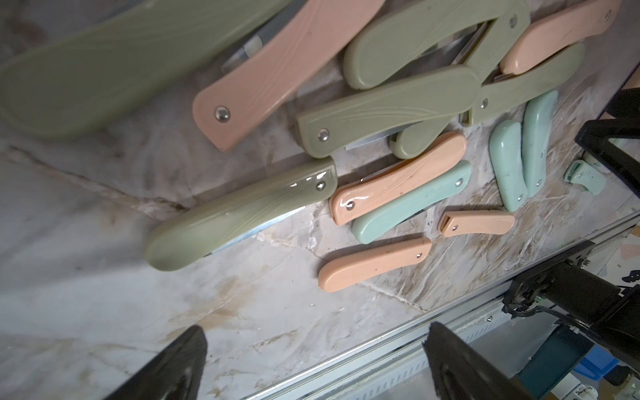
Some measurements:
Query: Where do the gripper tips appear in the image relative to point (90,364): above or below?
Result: The gripper tips appear above point (90,364) in the image.
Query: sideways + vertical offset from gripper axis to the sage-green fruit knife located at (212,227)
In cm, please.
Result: You'd move 4.9 centimetres to the left and 3.3 centimetres up.
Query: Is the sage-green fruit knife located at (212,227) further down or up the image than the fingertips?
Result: The sage-green fruit knife located at (212,227) is further up in the image.
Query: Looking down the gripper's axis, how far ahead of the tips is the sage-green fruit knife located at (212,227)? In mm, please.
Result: Close to 28 millimetres.
